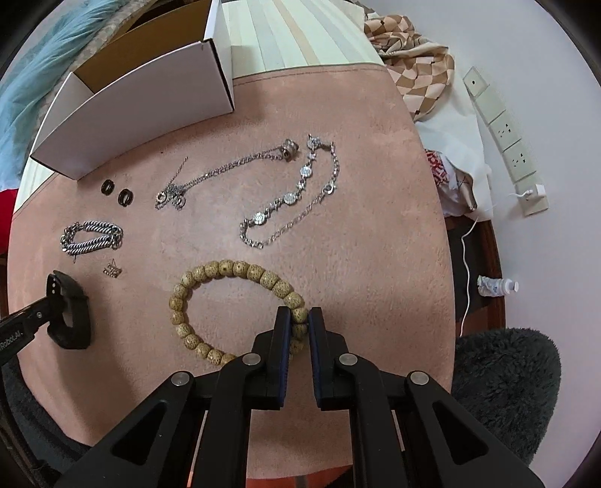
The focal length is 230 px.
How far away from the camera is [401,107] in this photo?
5.91 inches

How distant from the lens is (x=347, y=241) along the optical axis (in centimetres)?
13.6

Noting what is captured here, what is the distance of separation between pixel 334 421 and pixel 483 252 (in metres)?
0.709

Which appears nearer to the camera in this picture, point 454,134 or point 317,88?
point 317,88

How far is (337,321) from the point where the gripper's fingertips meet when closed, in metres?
0.022

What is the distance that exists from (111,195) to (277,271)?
15.3 centimetres

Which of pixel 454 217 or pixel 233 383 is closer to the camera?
pixel 233 383

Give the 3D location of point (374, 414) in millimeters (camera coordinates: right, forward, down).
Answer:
(21, 50, 43)

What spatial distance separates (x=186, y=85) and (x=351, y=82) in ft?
0.432

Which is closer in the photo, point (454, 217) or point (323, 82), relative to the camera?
point (323, 82)

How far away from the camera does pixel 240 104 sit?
0.149 m

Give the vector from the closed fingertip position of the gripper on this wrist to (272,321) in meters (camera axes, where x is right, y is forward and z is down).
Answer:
(-0.016, 0.000, 0.002)

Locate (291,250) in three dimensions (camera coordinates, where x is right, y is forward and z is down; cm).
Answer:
(-0.4, 13.5, -0.3)

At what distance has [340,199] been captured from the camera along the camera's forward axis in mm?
139

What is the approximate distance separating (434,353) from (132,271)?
21.6 cm

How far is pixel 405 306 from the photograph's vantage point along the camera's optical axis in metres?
0.131

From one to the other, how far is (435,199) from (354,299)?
0.092m

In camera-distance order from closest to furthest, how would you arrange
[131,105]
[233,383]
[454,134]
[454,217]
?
[233,383] < [131,105] < [454,134] < [454,217]

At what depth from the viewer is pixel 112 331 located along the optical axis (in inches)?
4.97

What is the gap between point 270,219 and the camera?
5.39 inches

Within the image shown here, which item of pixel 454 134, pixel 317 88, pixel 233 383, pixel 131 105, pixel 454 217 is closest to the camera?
pixel 233 383

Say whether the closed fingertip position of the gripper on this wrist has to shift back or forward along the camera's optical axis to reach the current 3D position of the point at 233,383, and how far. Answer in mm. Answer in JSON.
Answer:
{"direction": "back", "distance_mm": 66}

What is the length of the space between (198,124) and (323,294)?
6.14 inches

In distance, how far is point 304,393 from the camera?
0.123 meters

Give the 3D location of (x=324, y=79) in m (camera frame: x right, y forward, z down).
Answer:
(0.022, 0.153, -0.148)

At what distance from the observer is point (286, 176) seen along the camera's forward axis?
0.141 metres

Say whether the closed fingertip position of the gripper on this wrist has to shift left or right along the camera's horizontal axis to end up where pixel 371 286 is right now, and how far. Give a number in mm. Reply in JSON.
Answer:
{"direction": "right", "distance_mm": 42}
